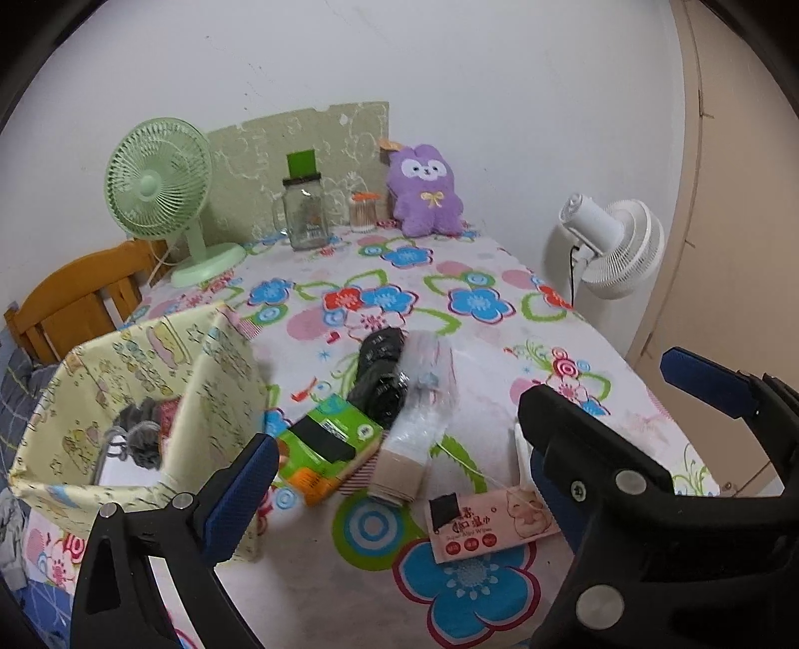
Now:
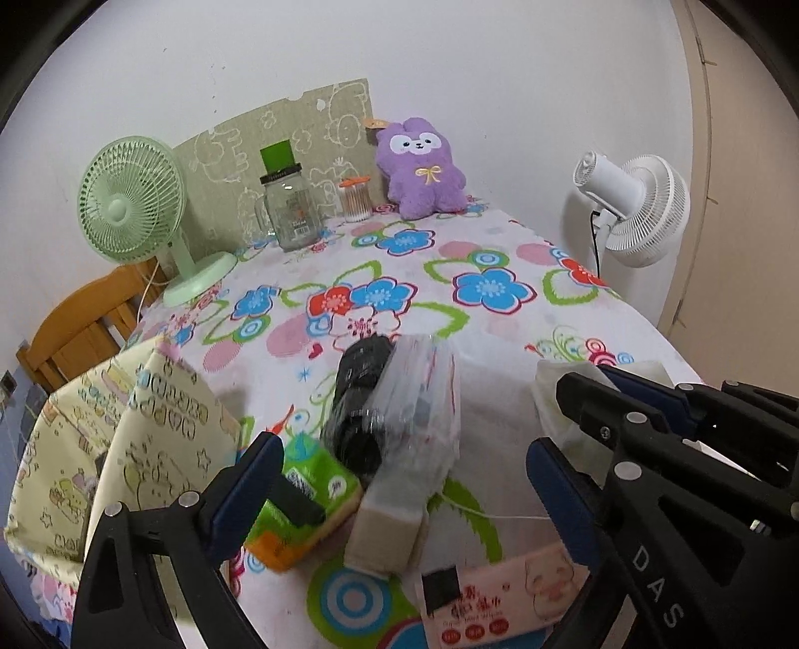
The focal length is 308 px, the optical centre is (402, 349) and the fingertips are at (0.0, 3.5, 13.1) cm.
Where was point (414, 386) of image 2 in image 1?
[427, 362]
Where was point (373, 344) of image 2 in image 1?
[389, 333]
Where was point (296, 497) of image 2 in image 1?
[330, 440]
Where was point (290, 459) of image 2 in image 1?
[323, 414]
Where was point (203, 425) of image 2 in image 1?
[248, 382]
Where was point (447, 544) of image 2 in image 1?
[445, 481]
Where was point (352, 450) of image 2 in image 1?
[379, 404]
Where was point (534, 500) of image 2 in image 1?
[511, 454]
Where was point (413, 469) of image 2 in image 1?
[424, 421]
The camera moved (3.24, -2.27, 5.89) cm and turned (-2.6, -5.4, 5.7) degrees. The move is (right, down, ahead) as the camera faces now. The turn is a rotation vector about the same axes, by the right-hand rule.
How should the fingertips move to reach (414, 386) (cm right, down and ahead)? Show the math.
In image 1: (427, 362)
Lens distortion: small
Corrected for the turn = (427, 362) rotated by (2.6, 5.4, -5.7) degrees = (457, 344)
Disparity in x = 457 - 414 = 43 px
Pixels from centre = 457 - 402 = 55 px
Depth = (focal length * move right - pixels from centre * move ahead) / disparity = (308 * 3.24 - 55 * 5.89) / 43 = (997.92 - 323.95) / 43 = 673.97 / 43 = 15.7 cm
Right of the camera = (x - centre x) * depth / focal length = (414 - 402) * 15.7 / 308 = 0.6 cm
Down from the camera = (y - centre y) * depth / focal length = (386 - 349) * 15.7 / 308 = 1.9 cm
From the fingertips = (right, down, depth) - fingertips = (0.6, 1.9, 15.7) - (0.0, 3.5, 13.1) = (0.6, -1.6, 2.6) cm
Would the fingertips close on that exact spot? no
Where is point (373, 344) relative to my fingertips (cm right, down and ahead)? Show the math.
In image 1: (389, 333)
Lens distortion: small
Corrected for the turn = (389, 333) rotated by (2.6, 5.4, -5.7) degrees = (416, 319)
Disparity in x = 416 - 373 = 43 px
Pixels from centre = 416 - 402 = 14 px
Depth = (focal length * move right - pixels from centre * move ahead) / disparity = (308 * 3.24 - 14 * 5.89) / 43 = (997.92 - 82.46) / 43 = 915.46 / 43 = 21.3 cm
Right of the camera = (x - centre x) * depth / focal length = (373 - 402) * 21.3 / 308 = -2.0 cm
Down from the camera = (y - centre y) * depth / focal length = (344 - 349) * 21.3 / 308 = -0.3 cm
From the fingertips = (right, down, depth) - fingertips = (-2.0, -0.3, 21.3) - (0.0, 3.5, 13.1) = (-2.0, -3.8, 8.2) cm
Would the fingertips close on that exact spot? no
